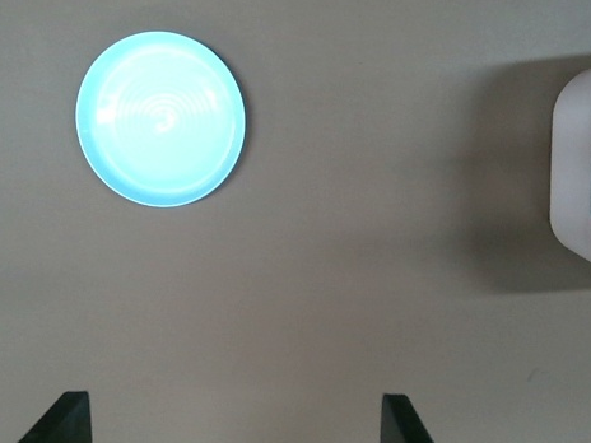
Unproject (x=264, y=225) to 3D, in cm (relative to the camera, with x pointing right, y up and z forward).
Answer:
(-3.6, -0.5, 56.7)

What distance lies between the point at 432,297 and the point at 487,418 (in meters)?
0.17

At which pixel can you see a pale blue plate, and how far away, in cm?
(159,117), 53.6 cm

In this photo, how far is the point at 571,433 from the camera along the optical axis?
619mm

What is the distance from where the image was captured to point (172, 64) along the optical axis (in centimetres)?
52.4

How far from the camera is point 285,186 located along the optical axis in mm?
558

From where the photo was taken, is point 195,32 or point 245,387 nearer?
point 195,32

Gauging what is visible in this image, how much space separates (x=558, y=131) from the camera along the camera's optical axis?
521mm

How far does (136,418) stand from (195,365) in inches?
4.29

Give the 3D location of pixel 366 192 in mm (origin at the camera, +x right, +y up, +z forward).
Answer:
(78, 32, 560)

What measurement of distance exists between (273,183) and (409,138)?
0.516 feet

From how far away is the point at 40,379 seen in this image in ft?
1.98

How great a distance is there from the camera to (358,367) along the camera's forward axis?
1.971 ft

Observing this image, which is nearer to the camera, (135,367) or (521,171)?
(521,171)

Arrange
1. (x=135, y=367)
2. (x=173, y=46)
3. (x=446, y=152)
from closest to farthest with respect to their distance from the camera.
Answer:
(x=173, y=46)
(x=446, y=152)
(x=135, y=367)

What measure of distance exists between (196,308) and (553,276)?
16.40 inches

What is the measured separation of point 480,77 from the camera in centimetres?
53.8

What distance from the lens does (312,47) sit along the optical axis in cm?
53.0
